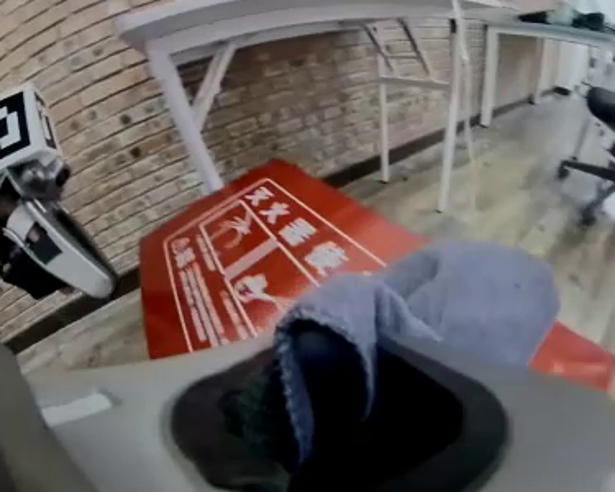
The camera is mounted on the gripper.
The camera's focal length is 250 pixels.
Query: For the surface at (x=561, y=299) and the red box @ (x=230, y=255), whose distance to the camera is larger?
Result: surface at (x=561, y=299)
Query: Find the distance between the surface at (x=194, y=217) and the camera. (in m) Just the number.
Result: 0.258
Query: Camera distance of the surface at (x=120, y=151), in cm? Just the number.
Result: 72.2
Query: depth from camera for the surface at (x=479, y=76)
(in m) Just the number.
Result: 1.182
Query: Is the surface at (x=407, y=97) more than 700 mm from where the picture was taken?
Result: Yep.
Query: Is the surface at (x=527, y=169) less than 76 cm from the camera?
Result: Nope.
